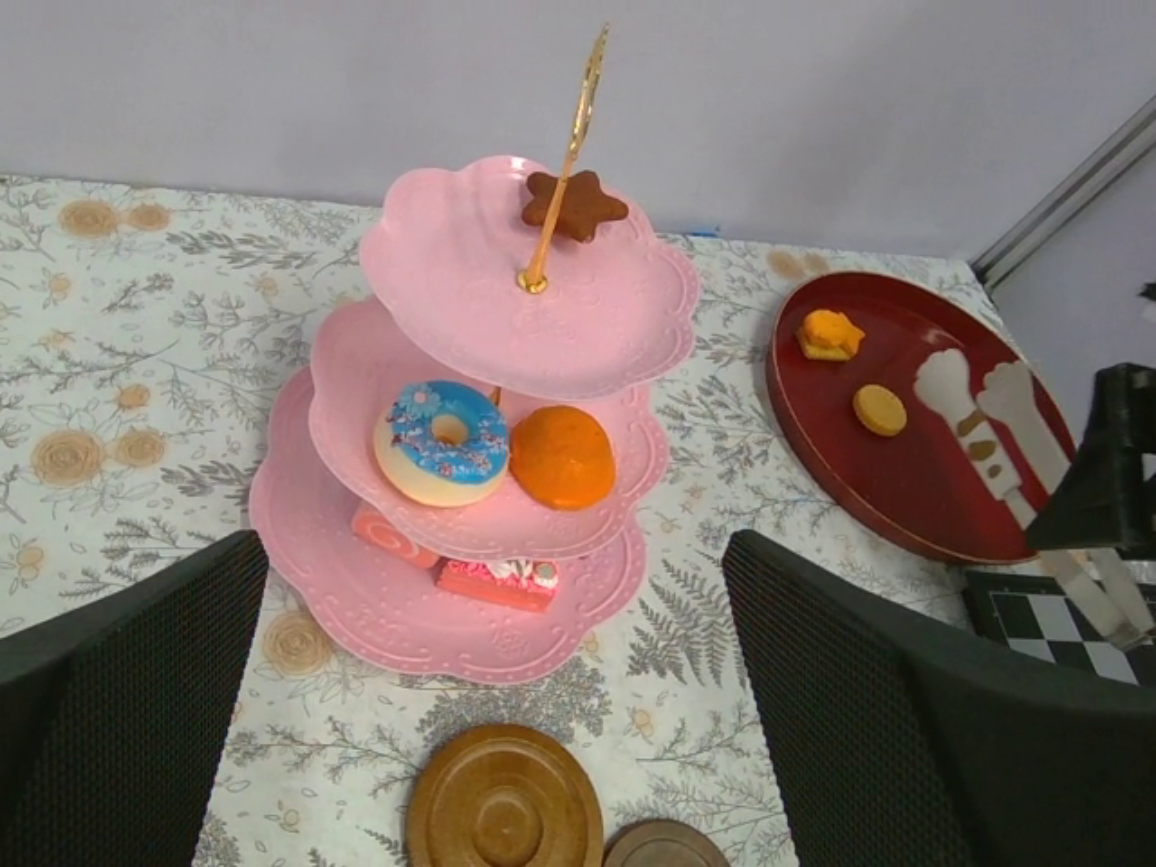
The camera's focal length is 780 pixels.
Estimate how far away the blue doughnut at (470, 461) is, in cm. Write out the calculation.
True size ≈ 6.3 cm
Edge pixels: (395, 403), (508, 459)
Size in pixels = √((508 − 395)² + (459 − 403)²) = 126 px
Depth = focal length × true size / size in pixels = 780 × 6.3 / 126 = 39.0 cm
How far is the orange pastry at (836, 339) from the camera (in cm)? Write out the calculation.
True size ≈ 5.5 cm
Edge pixels: (802, 327), (858, 348)
Size in pixels = √((858 − 802)² + (348 − 327)²) = 60 px
Depth = focal length × true size / size in pixels = 780 × 5.5 / 60 = 71.5 cm
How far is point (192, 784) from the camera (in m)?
0.113
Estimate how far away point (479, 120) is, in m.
0.603
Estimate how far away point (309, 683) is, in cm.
43.7
